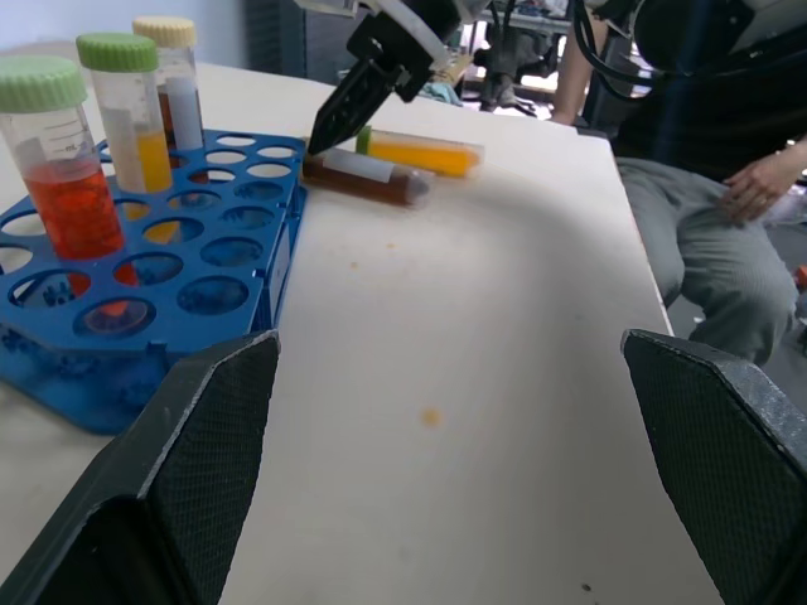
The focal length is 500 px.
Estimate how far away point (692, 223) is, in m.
1.078
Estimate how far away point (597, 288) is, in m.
0.325
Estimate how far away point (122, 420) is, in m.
0.195
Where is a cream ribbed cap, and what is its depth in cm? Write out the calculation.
Location: (172, 32)
Edges: (134, 32), (194, 32)
Size in the image = 194 − 134 = 60 px
Real size ≈ 3.3 cm
Depth = focal length × real size ÷ size in the image = 500 × 3.3 ÷ 60 = 27.5 cm
